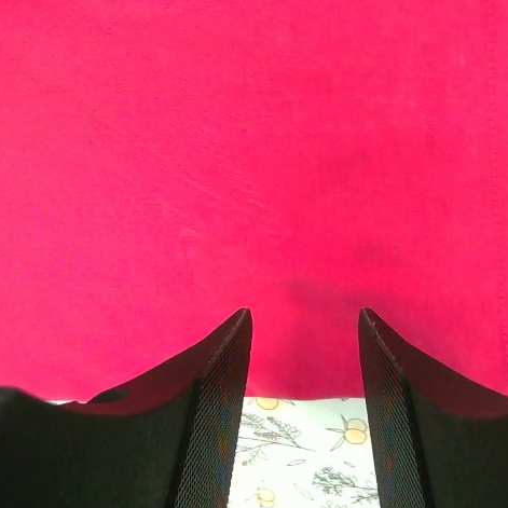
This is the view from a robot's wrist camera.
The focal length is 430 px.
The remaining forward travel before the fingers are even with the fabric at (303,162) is 7 cm.
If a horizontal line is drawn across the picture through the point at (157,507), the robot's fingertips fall above it.
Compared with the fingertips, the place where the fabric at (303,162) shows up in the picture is higher.
